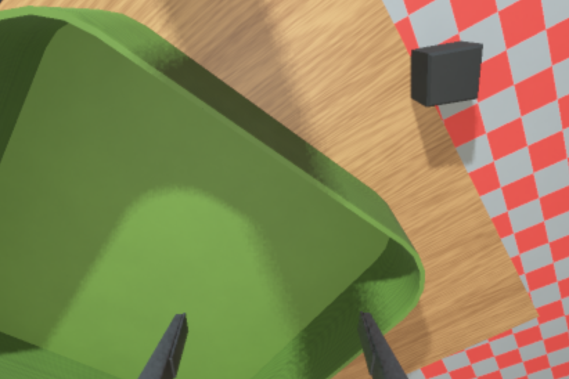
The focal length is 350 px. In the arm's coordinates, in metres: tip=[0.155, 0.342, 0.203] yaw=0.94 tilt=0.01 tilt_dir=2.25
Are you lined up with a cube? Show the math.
Cube: pixel (446, 72)
Where the gripper would land: (273, 182)
Error right in the image ≈ 0.095 m
Error up in the image ≈ 0.079 m
Image right, in the arm's axes = (cos(yaw), sin(yaw)) = (cos(0.94), sin(0.94)) = (0.590, 0.808)
Image up, in the arm's axes = (-sin(yaw), cos(yaw)) = (-0.808, 0.590)
Move = error right × image right + error up × image up = 0.095 × (0.590, 0.808) + 0.079 × (-0.808, 0.590) = (-0.008, 0.123) m
Target = tip + move = (0.155, 0.342) + (-0.008, 0.123) = (0.147, 0.465) m
Length of the move = √((-0.008)² + 0.123²) = 0.123 m
Lined up (within 0.02 m)? 0.123 ≥ 0.02, so no
